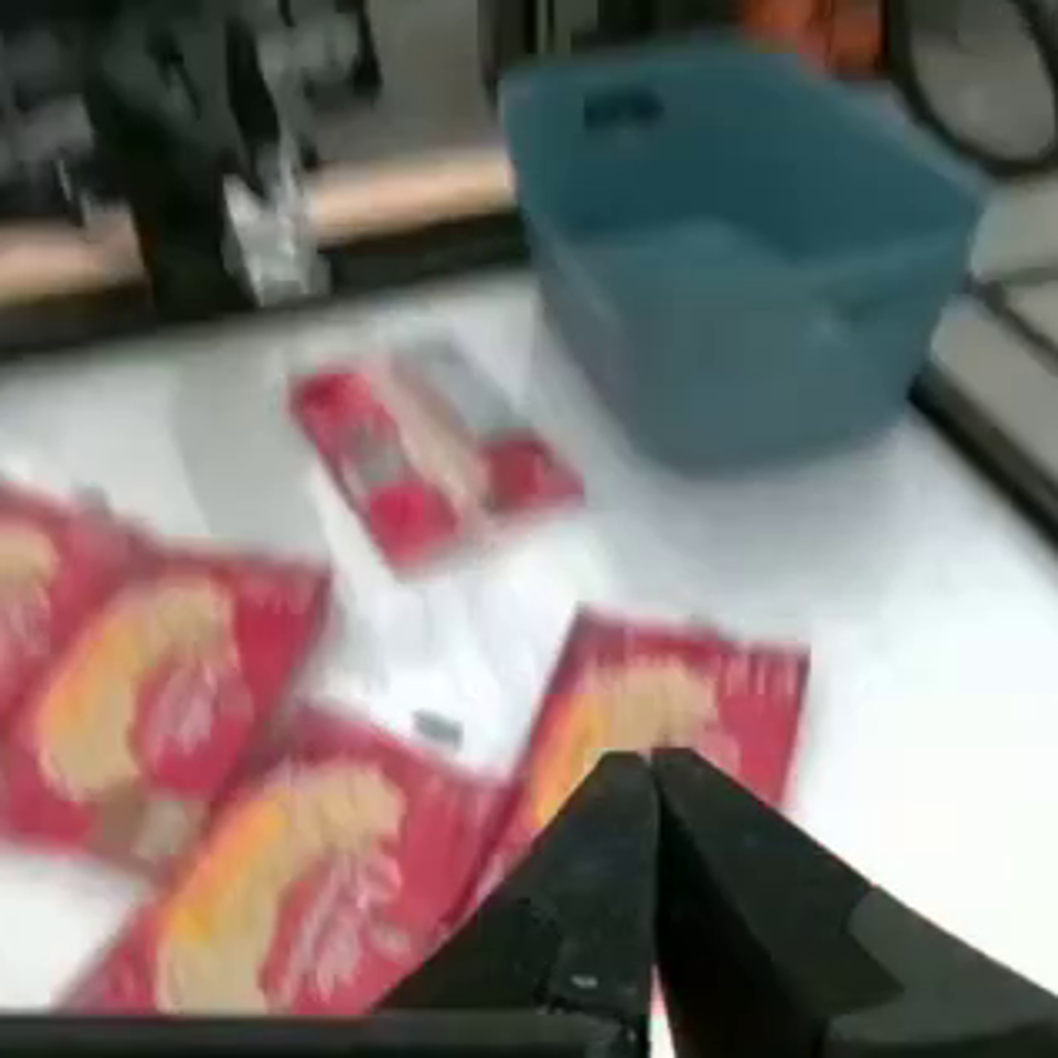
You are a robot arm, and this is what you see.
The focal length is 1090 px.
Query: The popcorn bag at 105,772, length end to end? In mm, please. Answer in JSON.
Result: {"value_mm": 149}
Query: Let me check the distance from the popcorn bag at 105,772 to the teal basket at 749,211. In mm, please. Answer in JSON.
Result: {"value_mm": 515}
